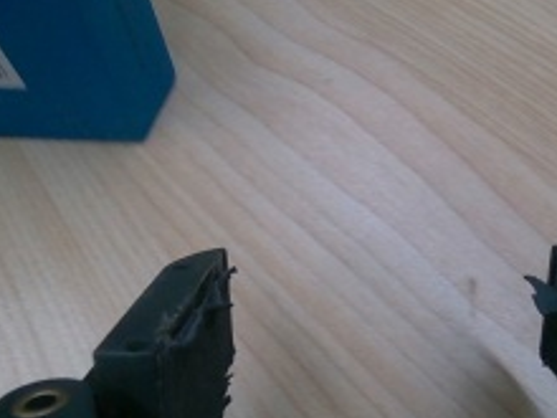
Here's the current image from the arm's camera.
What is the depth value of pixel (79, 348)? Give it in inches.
5.0 in

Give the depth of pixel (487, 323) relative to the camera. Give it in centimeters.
11.7 cm

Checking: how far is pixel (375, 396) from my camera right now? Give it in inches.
4.4 in

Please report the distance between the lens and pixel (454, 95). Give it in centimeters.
15.6 cm

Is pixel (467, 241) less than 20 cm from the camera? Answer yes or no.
yes

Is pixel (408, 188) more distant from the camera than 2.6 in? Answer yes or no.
yes

